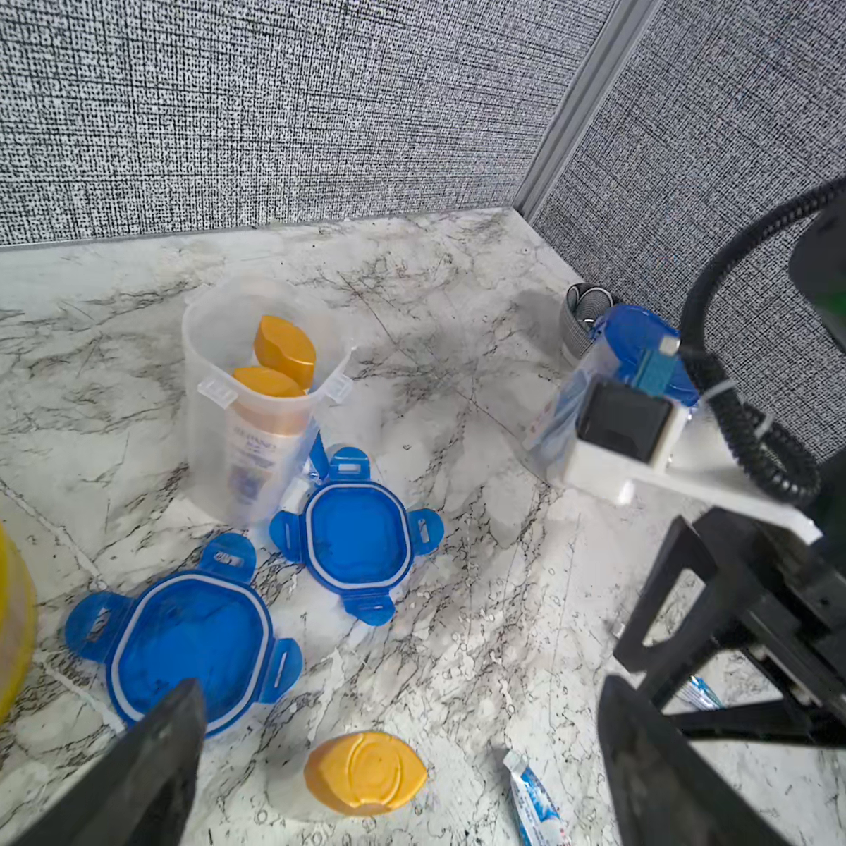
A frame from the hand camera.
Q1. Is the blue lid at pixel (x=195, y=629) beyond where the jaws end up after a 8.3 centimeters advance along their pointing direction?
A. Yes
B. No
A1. A

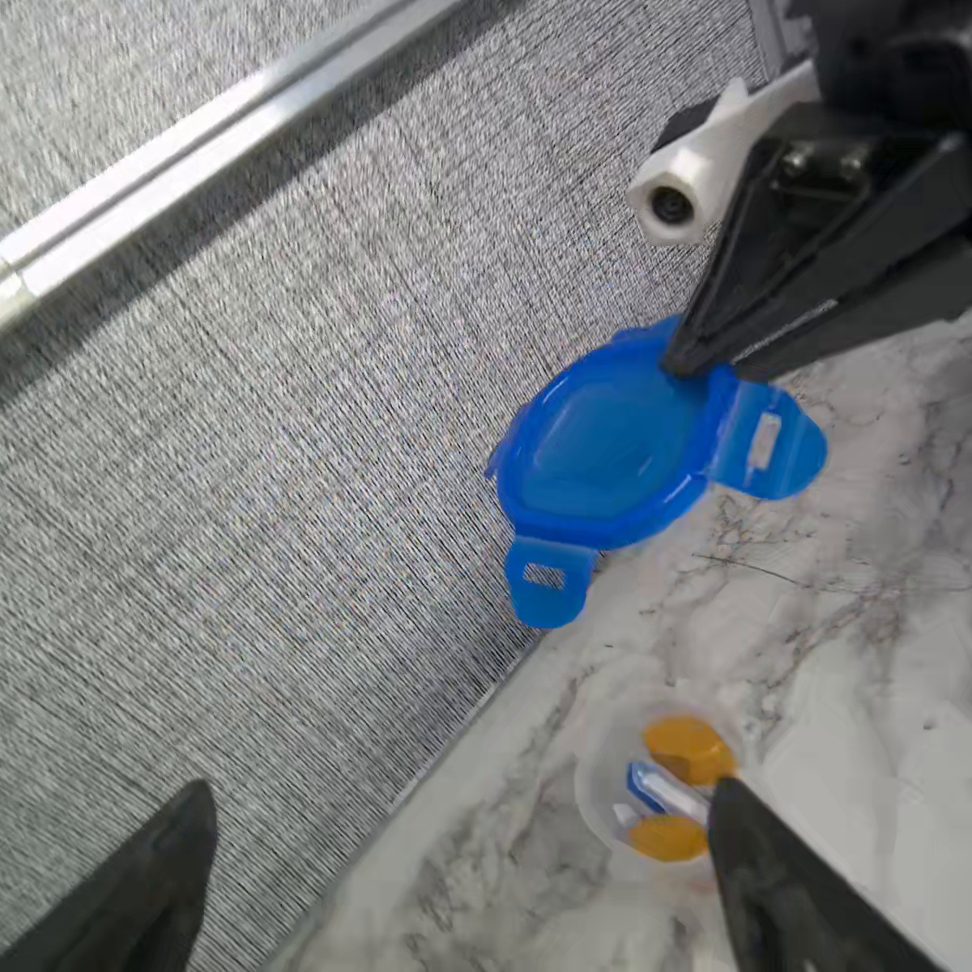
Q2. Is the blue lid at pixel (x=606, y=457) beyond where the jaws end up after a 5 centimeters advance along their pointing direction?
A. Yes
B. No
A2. A

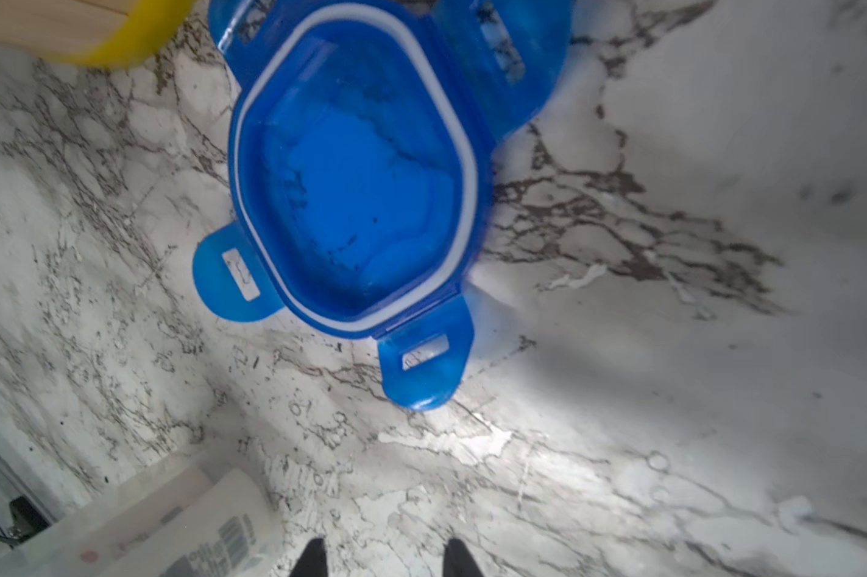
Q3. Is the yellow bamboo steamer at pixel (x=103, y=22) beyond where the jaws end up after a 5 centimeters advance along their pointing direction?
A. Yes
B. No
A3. A

